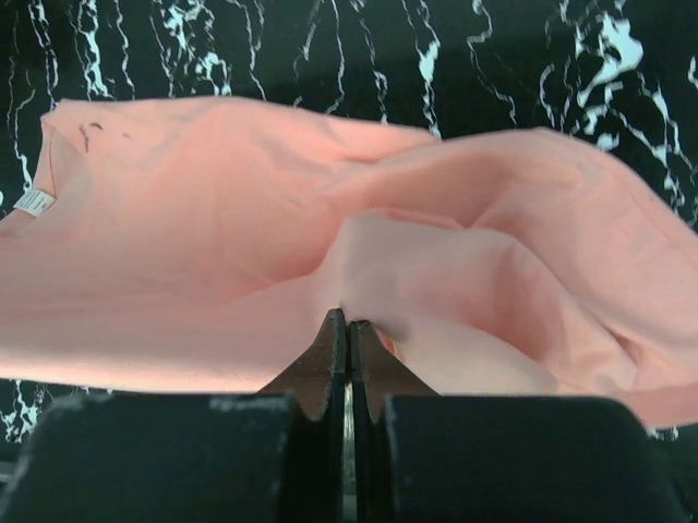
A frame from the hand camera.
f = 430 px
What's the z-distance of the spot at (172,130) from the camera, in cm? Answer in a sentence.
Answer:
That's 37 cm.
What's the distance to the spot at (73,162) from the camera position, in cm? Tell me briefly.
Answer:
Approximately 40 cm.
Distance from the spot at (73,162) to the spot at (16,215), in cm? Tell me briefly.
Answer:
8 cm or so.
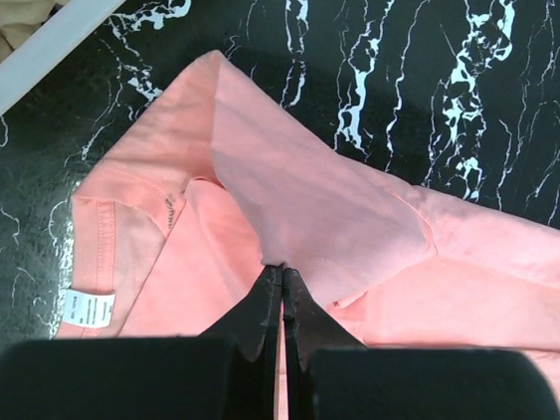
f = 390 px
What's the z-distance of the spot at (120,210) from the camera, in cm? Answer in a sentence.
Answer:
That's 28 cm.
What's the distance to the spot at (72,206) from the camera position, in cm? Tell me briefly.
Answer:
Approximately 27 cm.
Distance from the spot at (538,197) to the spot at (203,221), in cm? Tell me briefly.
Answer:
34 cm or so.
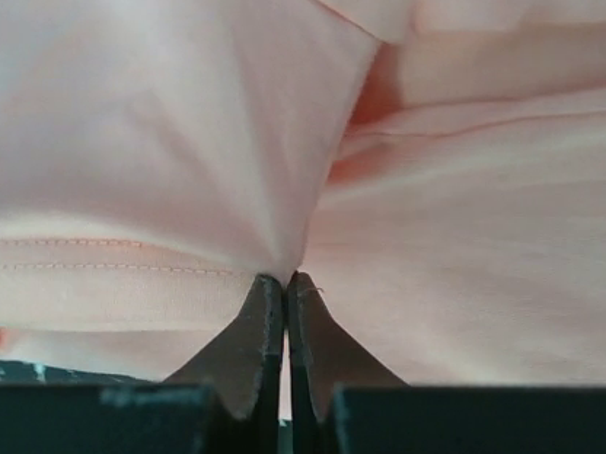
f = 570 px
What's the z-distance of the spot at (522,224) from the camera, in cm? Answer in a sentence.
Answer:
That's 16 cm.
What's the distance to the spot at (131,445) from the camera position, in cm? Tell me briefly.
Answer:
Approximately 3 cm.
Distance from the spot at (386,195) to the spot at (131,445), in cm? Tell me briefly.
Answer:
14 cm or so.
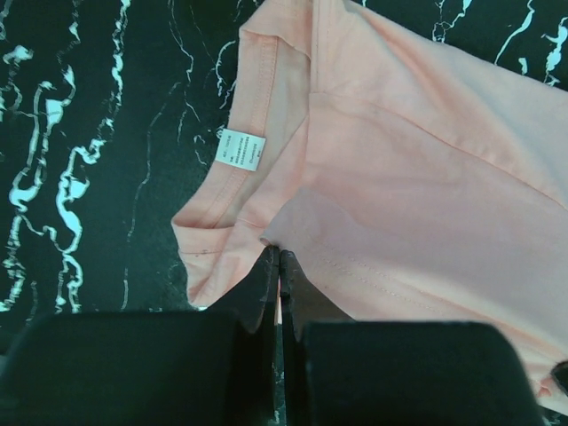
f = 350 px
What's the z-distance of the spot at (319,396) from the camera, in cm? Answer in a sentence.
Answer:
That's 3 cm.
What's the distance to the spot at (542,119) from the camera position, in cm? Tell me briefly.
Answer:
Approximately 23 cm.
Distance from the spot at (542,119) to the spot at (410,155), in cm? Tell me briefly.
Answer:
9 cm or so.
